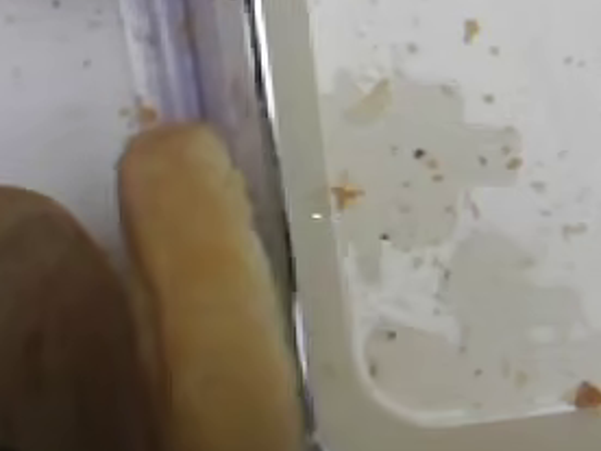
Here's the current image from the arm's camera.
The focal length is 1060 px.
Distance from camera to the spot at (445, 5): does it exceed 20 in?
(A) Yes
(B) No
B
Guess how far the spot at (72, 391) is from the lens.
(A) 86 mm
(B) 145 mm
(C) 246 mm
B
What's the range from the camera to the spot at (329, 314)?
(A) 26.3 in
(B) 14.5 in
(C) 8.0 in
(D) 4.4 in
C
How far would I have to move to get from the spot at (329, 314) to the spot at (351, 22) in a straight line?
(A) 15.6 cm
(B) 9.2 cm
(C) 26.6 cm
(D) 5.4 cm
D
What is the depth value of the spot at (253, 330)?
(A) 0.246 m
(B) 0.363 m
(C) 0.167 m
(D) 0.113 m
D
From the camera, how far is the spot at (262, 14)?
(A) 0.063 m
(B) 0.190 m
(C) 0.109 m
B
